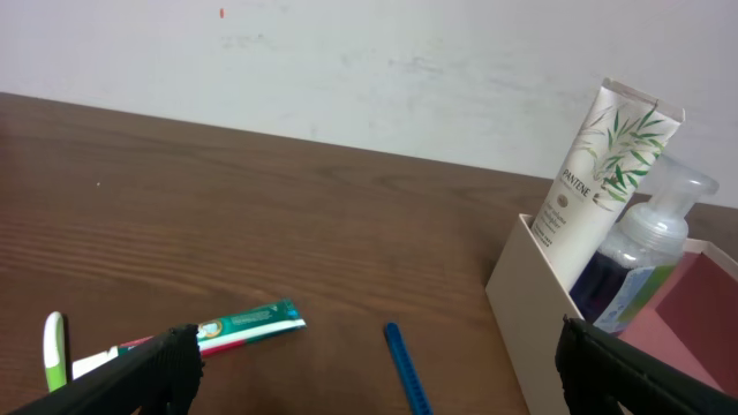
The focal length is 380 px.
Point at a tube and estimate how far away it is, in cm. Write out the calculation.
Pixel: (631, 122)
Edges: (543, 250), (647, 95)
Size in the image = √((647 − 543)² + (250 − 95)²) = 187 px
Physical size ≈ 12.4 cm
Depth = focal length × physical size / size in the image = 380 × 12.4 / 187 = 25.2 cm
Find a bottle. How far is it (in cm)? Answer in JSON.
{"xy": [629, 269], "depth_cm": 28.0}
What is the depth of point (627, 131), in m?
0.24
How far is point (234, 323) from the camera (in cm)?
27.0
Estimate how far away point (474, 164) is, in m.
0.63
